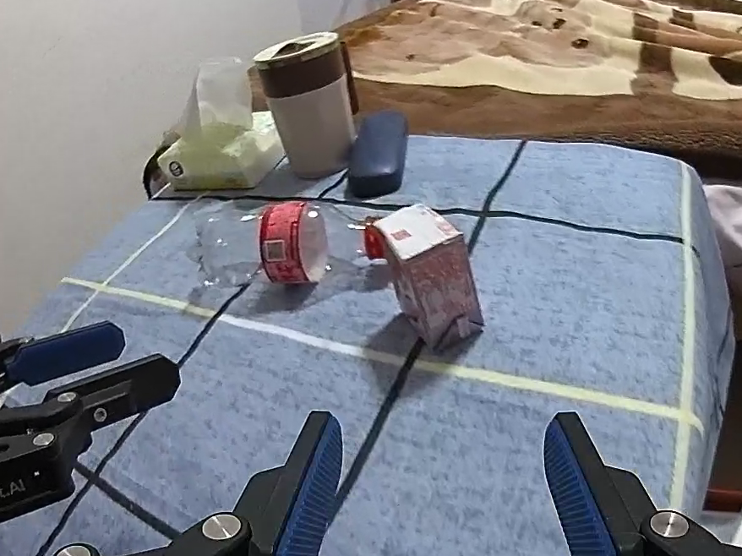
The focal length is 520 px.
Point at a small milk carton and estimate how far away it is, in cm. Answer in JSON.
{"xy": [428, 253], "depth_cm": 27.2}
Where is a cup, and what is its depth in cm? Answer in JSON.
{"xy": [306, 74], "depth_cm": 44.5}
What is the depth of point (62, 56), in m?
1.017
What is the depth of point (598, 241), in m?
0.365
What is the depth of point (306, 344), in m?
0.333
